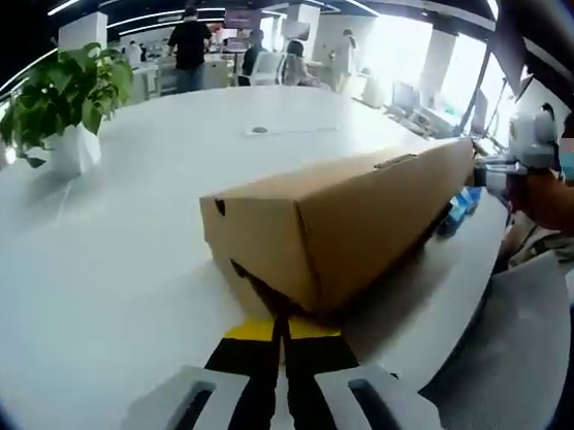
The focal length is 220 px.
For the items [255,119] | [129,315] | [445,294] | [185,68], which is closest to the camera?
[129,315]

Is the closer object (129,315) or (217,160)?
(129,315)

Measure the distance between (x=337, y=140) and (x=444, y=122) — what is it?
6.607ft

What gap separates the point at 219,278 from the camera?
22.9cm

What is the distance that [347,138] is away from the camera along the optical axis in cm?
57.3

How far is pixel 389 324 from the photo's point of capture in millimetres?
209

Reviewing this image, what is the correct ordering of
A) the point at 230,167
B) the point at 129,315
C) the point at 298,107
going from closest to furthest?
1. the point at 129,315
2. the point at 230,167
3. the point at 298,107

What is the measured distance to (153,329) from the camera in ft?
0.56

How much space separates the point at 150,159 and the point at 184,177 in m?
0.13

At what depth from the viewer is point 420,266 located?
27.6 cm

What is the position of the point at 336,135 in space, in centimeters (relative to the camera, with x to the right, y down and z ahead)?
(13.8, -22.4, 57.5)

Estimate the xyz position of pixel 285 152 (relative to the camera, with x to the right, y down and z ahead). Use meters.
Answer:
(-0.003, -0.136, 0.459)

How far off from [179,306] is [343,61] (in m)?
3.99

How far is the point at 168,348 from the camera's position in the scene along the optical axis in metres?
0.16

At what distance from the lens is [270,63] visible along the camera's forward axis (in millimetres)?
2208

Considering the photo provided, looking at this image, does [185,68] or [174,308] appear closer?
[174,308]

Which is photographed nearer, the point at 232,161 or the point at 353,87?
the point at 232,161

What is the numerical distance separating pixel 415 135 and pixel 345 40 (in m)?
3.28

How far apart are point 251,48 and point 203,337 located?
2.91 meters

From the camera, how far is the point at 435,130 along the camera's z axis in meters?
1.89

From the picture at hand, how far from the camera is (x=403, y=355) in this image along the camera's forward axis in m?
0.18

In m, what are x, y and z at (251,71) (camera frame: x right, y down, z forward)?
(-0.422, -1.742, 2.207)

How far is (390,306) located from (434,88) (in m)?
4.94
